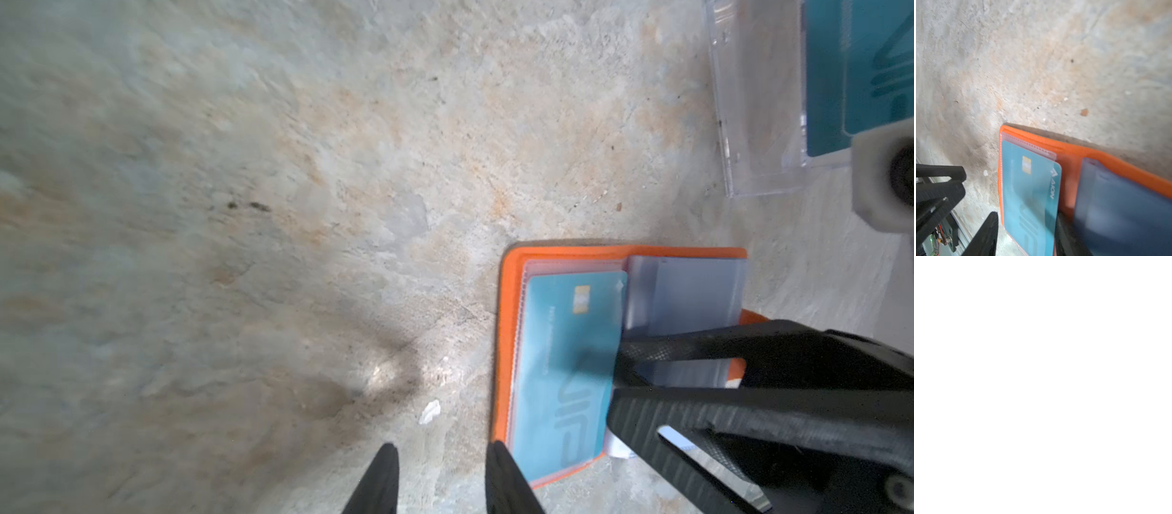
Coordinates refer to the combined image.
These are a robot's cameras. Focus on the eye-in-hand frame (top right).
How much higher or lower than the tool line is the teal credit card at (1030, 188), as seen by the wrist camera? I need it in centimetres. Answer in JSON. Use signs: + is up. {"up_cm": 1.3}
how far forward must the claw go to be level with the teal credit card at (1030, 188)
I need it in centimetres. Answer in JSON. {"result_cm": 1.3}
